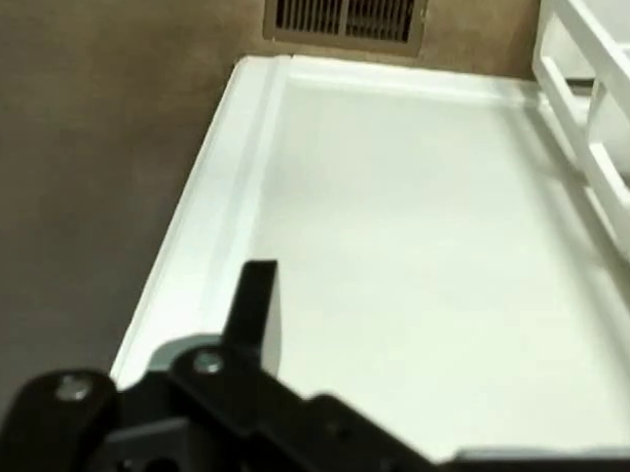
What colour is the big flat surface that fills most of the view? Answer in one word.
White

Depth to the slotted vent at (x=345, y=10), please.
The camera depth at the slotted vent at (x=345, y=10) is 132.5 cm.

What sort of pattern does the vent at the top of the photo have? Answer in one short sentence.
It has a row of narrow, dark parallel slots.

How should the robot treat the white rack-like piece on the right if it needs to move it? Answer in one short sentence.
Grip one of its bars gently and move it slowly so it doesn't scrape the surface beside it.

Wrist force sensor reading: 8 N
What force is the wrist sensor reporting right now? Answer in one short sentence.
The wrist force sensor is reporting 8 N.

